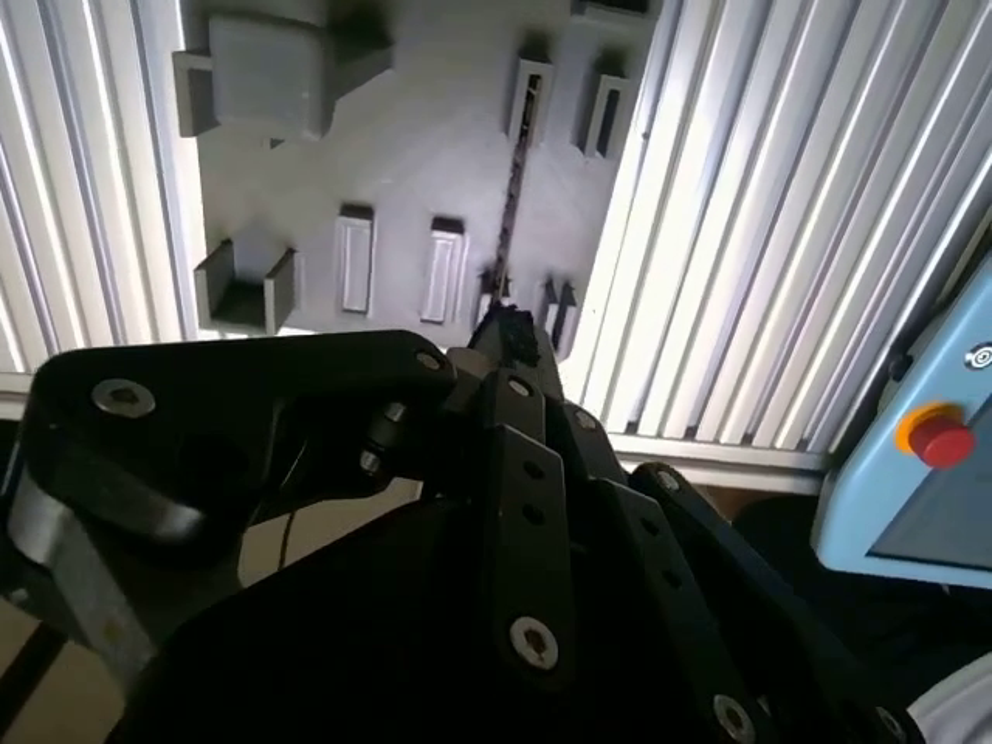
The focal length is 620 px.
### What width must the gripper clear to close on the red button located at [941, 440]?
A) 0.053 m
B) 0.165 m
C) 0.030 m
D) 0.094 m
C

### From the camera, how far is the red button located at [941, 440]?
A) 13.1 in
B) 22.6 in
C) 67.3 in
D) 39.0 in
A

